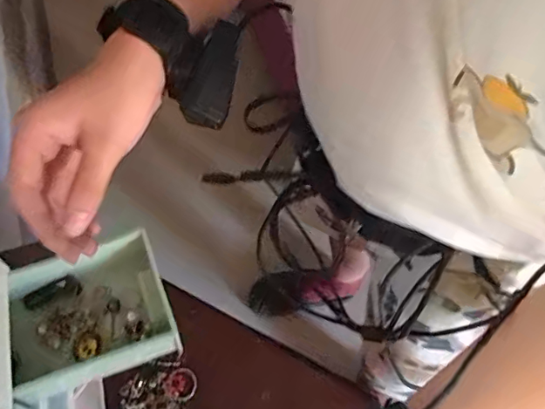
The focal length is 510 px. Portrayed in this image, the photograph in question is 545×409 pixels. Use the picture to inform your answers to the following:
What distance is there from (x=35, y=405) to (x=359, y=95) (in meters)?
0.337

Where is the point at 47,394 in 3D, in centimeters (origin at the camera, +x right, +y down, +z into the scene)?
(-18.1, 15.2, 40.1)

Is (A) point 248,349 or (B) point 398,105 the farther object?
(A) point 248,349

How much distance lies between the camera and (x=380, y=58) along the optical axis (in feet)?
0.995

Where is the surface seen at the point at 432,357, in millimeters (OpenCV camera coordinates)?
(199, 190, 651)

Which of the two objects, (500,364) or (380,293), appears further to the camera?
(380,293)

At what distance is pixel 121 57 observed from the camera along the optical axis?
310mm

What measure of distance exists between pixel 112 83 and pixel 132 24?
4.1cm

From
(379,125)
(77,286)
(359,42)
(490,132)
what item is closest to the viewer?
(490,132)

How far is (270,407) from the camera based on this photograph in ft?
1.912

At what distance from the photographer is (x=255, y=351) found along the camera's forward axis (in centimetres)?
61.3

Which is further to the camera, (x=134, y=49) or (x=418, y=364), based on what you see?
(x=418, y=364)

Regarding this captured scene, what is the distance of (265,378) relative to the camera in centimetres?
59.9

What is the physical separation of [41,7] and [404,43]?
196.6cm

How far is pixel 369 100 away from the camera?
342 mm

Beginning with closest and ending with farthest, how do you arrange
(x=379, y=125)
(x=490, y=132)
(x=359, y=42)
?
(x=490, y=132)
(x=359, y=42)
(x=379, y=125)

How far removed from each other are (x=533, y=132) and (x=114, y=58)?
23.8 centimetres

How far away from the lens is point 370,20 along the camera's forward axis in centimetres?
28.8

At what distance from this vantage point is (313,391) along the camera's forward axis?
58.4 centimetres

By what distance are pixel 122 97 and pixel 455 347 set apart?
0.489 metres

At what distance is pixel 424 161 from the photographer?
0.348m

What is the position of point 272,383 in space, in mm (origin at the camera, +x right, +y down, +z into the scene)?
(-1, 207, 595)

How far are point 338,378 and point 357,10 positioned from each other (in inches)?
16.87
